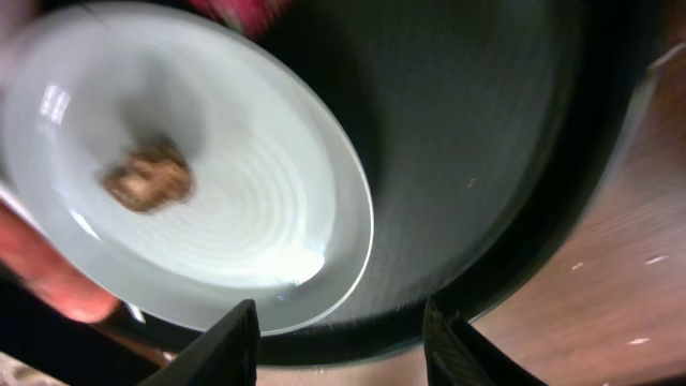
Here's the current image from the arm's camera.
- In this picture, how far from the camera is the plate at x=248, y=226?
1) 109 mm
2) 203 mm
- 2) 203 mm
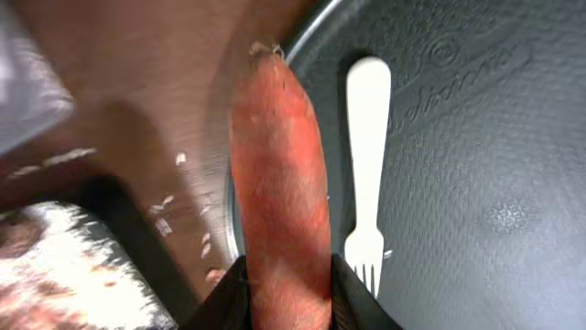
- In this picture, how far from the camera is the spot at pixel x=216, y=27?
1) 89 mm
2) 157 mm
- 2) 157 mm
